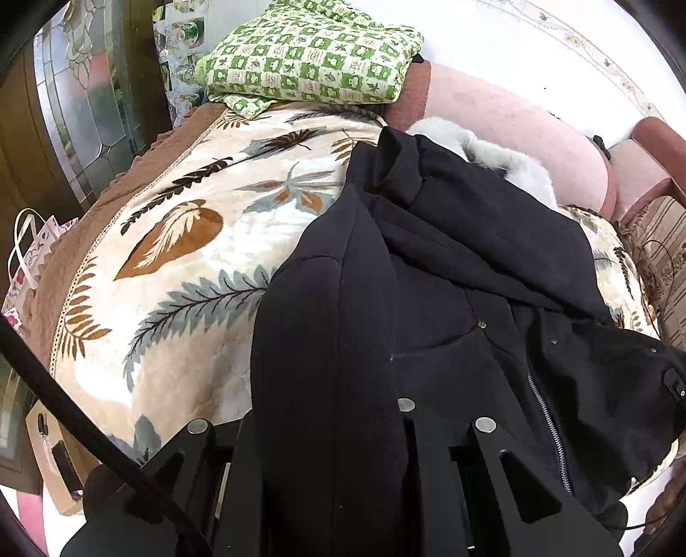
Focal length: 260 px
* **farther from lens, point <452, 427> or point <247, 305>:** point <247, 305>
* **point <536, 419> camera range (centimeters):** 17.1
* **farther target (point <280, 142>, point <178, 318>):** point <280, 142>
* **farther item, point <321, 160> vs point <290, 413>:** point <321, 160>
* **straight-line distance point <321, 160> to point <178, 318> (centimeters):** 35.2
